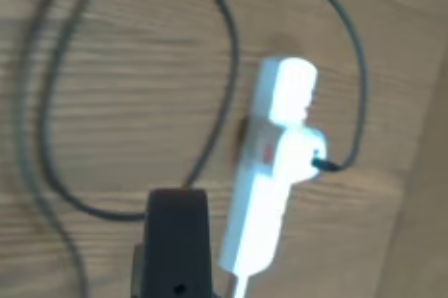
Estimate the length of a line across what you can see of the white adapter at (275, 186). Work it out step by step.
Real span ≈ 20.9 cm
Edges: (257, 272), (303, 59)
Span in the image = √((303 − 257)² + (272 − 59)²) = 218 px
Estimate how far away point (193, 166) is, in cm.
53.2
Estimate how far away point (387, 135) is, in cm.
79.3
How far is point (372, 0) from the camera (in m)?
0.676
